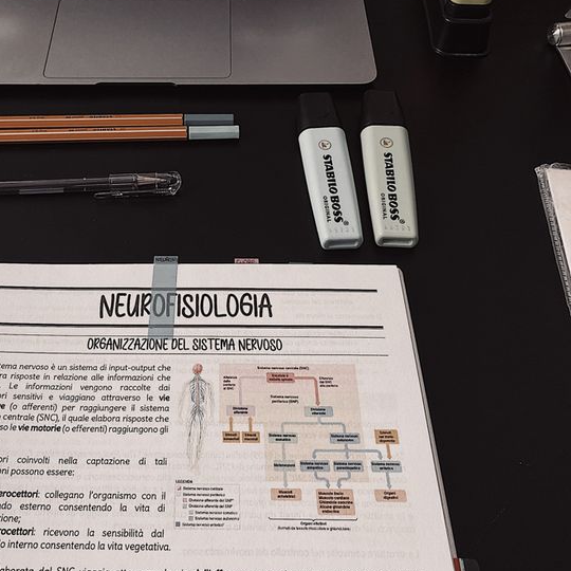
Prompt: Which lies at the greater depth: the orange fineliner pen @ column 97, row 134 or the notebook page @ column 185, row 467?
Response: the orange fineliner pen

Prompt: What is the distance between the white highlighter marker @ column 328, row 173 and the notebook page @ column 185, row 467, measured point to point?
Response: 196 mm

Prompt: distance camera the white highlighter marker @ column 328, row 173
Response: 734 mm

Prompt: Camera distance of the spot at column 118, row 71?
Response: 797 mm

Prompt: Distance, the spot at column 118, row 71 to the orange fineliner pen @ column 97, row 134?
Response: 52 mm

